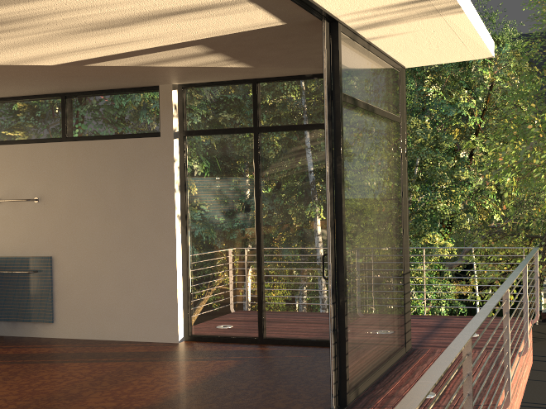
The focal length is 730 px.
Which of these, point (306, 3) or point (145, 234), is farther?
point (145, 234)

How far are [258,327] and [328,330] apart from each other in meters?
0.69

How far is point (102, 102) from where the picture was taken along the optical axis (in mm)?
7537

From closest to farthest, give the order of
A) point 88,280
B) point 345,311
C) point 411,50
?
point 345,311
point 411,50
point 88,280

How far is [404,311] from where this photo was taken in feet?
20.3

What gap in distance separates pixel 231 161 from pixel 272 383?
2.39 metres

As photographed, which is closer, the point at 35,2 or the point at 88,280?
the point at 35,2

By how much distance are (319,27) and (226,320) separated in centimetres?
326

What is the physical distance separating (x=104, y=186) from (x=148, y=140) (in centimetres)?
67

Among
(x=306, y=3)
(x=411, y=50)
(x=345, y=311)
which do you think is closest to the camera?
(x=306, y=3)

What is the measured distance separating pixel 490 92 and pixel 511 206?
17.3 m

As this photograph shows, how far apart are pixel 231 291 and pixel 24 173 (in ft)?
8.34

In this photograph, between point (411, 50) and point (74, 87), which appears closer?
point (411, 50)

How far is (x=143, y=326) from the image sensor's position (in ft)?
23.9

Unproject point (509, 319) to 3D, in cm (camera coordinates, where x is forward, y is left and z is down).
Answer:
(450, -149, 73)

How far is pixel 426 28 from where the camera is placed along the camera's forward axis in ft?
17.3

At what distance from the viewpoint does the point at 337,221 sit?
4.68 meters

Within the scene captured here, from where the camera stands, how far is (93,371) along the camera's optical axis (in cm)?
609

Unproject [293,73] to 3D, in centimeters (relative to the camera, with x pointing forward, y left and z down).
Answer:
(642, -18, -115)

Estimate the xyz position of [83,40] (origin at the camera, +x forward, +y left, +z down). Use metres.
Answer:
(4.42, 1.09, -0.95)

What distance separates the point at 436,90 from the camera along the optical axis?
23517 mm

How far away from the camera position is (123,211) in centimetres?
736

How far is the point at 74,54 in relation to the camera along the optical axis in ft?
15.3
